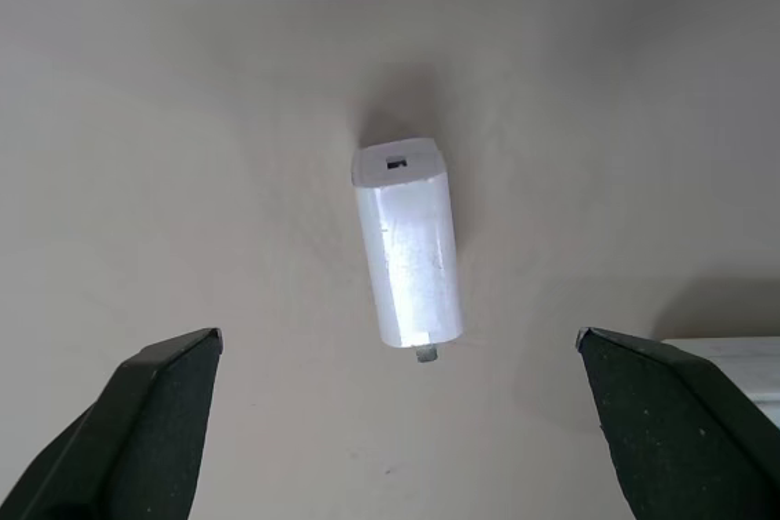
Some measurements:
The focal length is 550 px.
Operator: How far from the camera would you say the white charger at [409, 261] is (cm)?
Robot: Approximately 13.4 cm.
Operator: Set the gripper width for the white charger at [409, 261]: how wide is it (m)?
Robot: Approximately 0.021 m.
